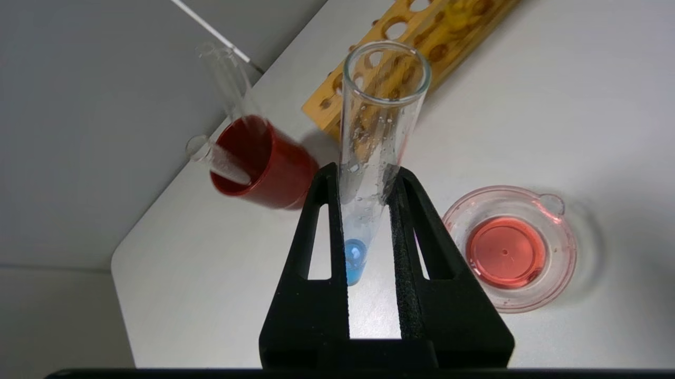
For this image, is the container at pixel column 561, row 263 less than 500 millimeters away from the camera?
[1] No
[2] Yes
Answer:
[2] Yes
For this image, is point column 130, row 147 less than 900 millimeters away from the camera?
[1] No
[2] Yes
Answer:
[2] Yes
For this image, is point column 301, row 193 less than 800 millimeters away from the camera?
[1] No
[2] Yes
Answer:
[2] Yes
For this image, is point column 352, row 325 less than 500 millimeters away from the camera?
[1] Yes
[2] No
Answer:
[1] Yes
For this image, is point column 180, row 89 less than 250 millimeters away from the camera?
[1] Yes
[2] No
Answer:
[2] No
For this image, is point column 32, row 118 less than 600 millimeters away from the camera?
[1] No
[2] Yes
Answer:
[2] Yes
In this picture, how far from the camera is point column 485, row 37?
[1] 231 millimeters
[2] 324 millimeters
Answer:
[2] 324 millimeters
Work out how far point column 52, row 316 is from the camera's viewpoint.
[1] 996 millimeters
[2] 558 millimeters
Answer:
[2] 558 millimeters
